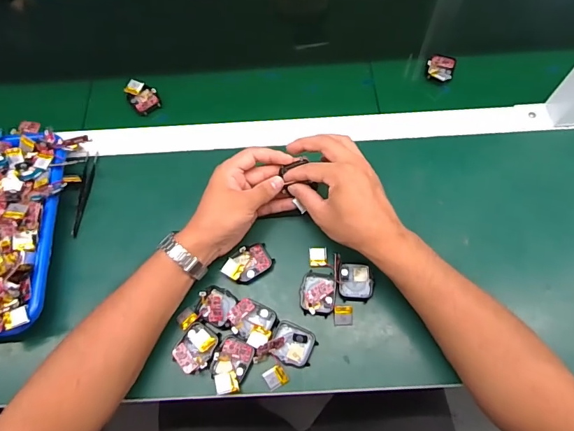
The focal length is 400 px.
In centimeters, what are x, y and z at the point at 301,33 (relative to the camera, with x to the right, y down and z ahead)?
(4.3, -53.0, 115.9)

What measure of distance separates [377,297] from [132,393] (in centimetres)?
27.1

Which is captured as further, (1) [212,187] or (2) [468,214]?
(2) [468,214]

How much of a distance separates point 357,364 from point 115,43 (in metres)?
1.304

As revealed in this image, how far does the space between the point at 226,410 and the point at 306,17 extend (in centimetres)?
102.0

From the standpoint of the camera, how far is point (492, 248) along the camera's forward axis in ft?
1.461

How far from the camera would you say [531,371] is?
0.330m

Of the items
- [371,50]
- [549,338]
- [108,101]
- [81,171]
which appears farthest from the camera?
[371,50]

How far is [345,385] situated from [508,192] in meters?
0.292

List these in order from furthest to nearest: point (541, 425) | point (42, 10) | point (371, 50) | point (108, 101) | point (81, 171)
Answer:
1. point (42, 10)
2. point (371, 50)
3. point (108, 101)
4. point (81, 171)
5. point (541, 425)

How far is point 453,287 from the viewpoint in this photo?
1.190 feet

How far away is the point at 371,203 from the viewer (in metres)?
0.378

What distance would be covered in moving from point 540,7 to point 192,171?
27.61 inches

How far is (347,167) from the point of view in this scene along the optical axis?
0.376 metres

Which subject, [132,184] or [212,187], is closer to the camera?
[212,187]

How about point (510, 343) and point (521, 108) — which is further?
point (521, 108)

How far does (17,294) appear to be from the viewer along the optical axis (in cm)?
41.4

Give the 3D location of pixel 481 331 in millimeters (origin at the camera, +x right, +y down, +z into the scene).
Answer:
(171, 103, 350)

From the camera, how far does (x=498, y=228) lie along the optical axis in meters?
0.450

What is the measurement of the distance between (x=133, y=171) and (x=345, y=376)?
369 millimetres

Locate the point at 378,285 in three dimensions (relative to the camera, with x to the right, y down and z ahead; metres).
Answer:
(0.101, 0.077, 0.438)

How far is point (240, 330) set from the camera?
0.420m

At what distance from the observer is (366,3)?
1.025 meters
